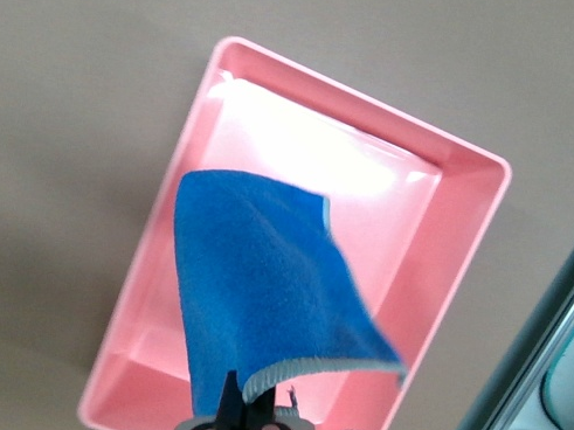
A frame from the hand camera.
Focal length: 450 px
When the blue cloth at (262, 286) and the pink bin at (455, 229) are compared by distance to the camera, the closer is the blue cloth.
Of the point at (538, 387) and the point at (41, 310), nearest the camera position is the point at (41, 310).
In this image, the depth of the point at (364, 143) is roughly 432 millimetres.
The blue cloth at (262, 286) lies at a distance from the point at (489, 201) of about 259 millimetres.
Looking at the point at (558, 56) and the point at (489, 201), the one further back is the point at (558, 56).
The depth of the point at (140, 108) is 414 millimetres.
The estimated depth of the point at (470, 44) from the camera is 430 millimetres.
